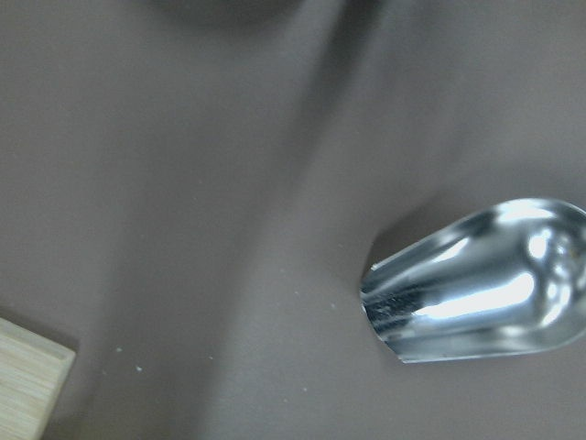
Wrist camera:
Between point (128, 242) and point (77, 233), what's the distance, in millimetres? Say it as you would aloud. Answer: thirty-six millimetres
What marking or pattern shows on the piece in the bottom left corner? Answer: Light wood grain
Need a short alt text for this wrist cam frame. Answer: Shiny metal scoop on a grey-brown surface
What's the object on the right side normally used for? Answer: It's normally used for scooping up dry goods such as grain, flour or ice.
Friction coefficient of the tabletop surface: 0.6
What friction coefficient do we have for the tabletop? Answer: The tabletop's friction coefficient is 0.6.
